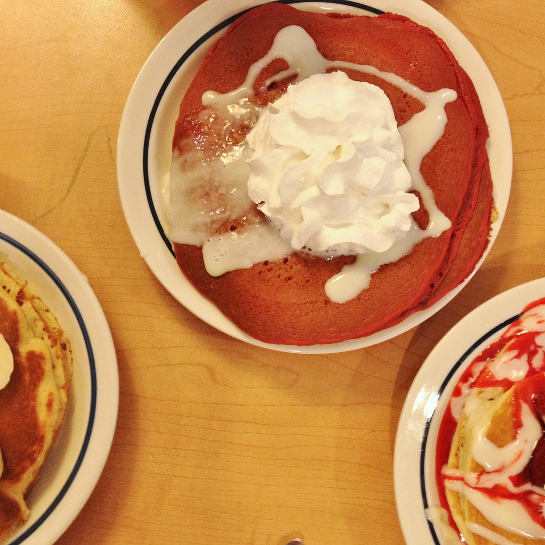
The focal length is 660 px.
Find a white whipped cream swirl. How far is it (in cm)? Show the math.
Position in the image: (332, 167)
Edge pixels: (298, 83), (365, 252)
Span in the image = √((365 - 298)² + (252 - 83)²) = 182 px
Actual span ≈ 10.8 cm
Depth = focal length × actual span / span in the image = 660 × 10.8 / 182 = 39.2 cm
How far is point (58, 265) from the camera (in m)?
0.417
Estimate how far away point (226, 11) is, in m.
0.432
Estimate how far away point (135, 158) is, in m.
0.432
